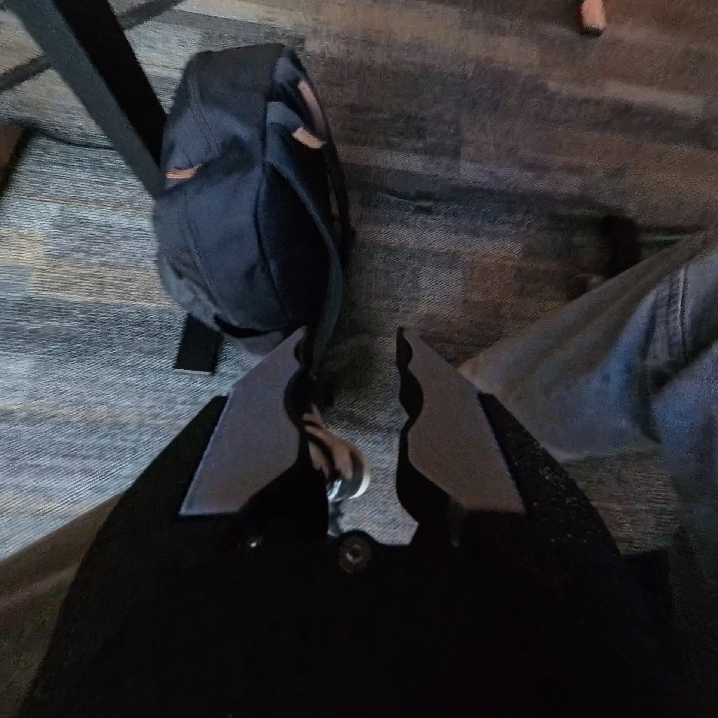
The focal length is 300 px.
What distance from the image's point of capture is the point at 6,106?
806 millimetres

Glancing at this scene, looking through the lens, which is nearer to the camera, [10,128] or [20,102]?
[10,128]

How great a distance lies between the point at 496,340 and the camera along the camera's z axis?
71.6 cm

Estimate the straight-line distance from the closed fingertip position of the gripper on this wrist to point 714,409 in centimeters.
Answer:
21.0

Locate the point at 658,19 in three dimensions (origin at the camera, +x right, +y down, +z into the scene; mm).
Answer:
(1159, -1314, 1166)

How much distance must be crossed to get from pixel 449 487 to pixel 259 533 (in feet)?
0.140

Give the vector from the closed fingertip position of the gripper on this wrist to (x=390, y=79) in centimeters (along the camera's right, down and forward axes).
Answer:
(10.1, -87.9, 80.9)

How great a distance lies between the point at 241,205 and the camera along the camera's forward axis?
1.076 ft

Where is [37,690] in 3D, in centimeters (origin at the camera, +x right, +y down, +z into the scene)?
(-4.4, 4.5, 4.1)

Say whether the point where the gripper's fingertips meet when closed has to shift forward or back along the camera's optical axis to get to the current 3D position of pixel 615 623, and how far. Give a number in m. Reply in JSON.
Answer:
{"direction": "back", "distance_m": 0.106}

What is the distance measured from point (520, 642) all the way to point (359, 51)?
1408 millimetres

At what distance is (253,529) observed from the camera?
2.52 inches

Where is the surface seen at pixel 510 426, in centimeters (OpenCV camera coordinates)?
(4.1, 1.8, 8.2)

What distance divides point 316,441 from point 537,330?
0.318 m

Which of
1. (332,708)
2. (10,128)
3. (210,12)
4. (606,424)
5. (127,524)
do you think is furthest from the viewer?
(210,12)

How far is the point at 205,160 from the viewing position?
1.108ft

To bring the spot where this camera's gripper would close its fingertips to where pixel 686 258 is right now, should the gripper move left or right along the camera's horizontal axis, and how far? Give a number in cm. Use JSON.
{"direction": "right", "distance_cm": 25.6}

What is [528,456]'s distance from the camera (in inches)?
2.89

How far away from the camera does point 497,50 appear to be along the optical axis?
104.0cm

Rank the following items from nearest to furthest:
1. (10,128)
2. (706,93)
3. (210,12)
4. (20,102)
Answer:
(10,128) < (20,102) < (210,12) < (706,93)

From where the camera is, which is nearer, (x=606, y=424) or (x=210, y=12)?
(x=606, y=424)

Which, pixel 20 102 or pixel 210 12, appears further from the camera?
pixel 210 12

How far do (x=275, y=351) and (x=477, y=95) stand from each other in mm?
1280

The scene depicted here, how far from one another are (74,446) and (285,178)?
26.51 inches

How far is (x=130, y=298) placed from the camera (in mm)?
691

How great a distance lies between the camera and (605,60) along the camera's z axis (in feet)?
3.528

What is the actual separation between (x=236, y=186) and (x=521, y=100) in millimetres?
1146
